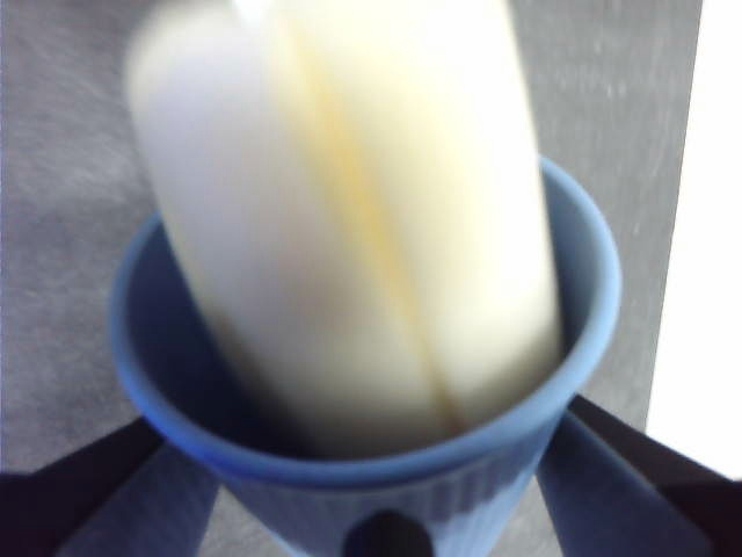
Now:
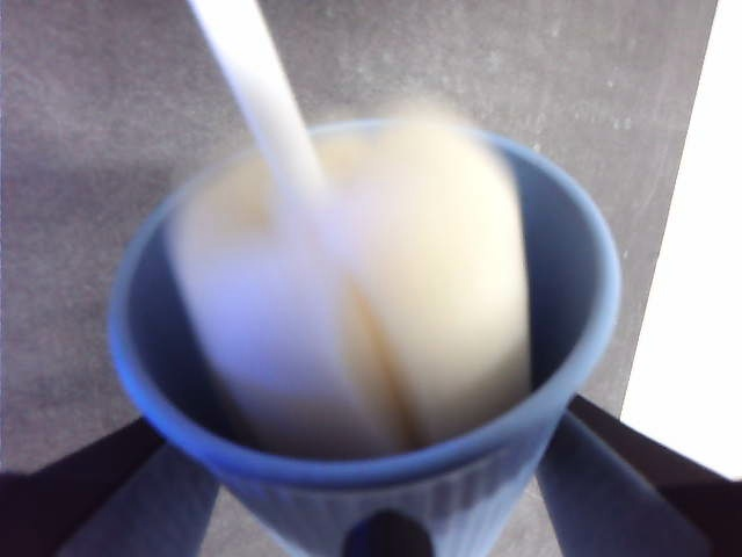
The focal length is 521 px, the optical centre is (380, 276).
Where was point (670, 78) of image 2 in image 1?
[665, 40]
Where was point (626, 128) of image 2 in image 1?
[621, 94]
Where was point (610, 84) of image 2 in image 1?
[597, 48]
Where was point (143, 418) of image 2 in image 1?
on the gripper
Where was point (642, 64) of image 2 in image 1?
[632, 26]
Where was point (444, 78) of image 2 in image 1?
hidden
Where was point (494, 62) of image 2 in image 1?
hidden
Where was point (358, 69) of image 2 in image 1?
hidden
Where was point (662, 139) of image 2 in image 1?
[664, 105]
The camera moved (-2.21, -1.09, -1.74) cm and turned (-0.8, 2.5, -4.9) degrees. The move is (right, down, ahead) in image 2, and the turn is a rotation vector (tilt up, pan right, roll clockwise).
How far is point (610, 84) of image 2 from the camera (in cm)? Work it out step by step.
Match in image 1: (597, 48)
Lens distortion: small
Without the rotation = (597, 48) rotated by (0.8, -2.5, 4.9) degrees = (591, 62)
Parallax in y = 62 - 84 = -22 px
Pixels from centre = 62 - 276 = -214 px
Depth = (focal length * move down - pixels from centre * move ahead) / parallax = (521 * (-1.09) - (-214) * (-1.74)) / (-22) = (-567.89 - 372.36) / (-22) = -940.25 / (-22) = 42.7 cm
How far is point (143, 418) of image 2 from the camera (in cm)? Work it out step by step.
Match in image 1: it moves with the camera, so can't triangulate
Estimated depth: about 9.9 cm
